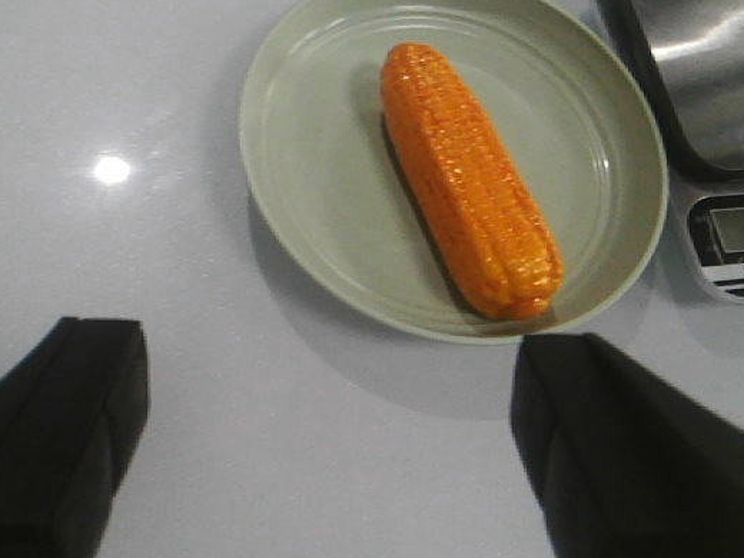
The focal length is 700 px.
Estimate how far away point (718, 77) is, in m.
0.343
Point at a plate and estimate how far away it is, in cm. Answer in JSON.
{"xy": [571, 113], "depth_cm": 35.7}
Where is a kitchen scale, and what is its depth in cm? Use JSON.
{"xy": [698, 19], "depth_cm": 35.9}
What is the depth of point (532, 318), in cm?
29.2
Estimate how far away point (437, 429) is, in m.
0.286
